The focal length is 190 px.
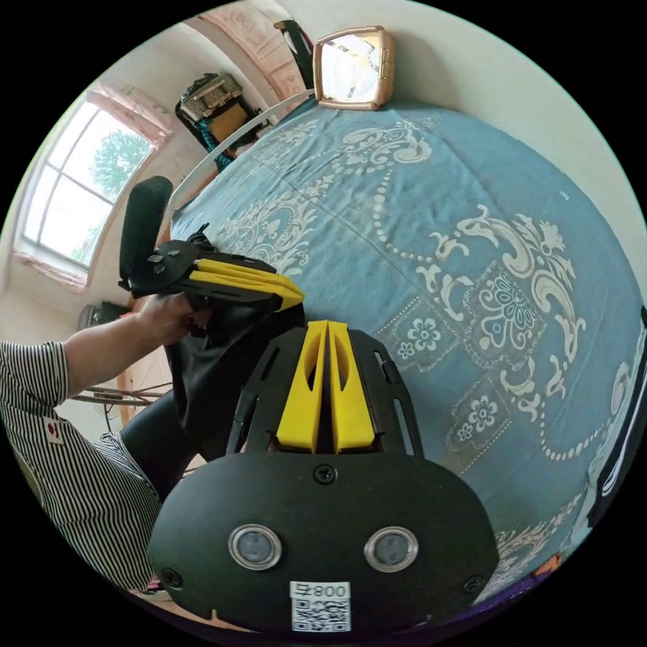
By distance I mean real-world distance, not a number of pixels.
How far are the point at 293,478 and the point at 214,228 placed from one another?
0.707 meters

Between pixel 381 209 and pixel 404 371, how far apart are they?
28.3 centimetres

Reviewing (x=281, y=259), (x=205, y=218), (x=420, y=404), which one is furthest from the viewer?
(x=205, y=218)

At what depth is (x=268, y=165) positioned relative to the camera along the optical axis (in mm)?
505

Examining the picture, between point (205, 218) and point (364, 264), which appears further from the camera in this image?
point (205, 218)

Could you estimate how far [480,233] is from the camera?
0.735ft

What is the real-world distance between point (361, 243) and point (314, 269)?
3.70 inches

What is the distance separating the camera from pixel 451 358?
21.4 cm

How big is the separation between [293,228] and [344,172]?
192mm

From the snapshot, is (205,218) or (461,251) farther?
(205,218)

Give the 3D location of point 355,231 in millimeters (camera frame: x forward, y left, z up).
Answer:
(311, -51, 176)

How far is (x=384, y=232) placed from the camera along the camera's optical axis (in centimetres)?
28.9

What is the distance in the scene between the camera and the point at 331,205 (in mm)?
347

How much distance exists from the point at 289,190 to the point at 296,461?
553 mm

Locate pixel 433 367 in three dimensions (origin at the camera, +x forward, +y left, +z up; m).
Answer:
(0.221, -0.138, -0.049)

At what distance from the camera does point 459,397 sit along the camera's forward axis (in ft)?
0.653

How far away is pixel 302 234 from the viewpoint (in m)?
0.358

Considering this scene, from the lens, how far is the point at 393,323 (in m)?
0.255

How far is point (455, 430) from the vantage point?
19.0cm

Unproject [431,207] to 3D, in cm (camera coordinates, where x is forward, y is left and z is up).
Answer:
(26.5, -18.5, 21.7)

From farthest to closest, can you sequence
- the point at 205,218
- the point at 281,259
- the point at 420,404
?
the point at 205,218 > the point at 281,259 > the point at 420,404

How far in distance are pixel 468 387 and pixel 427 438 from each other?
3.30 inches
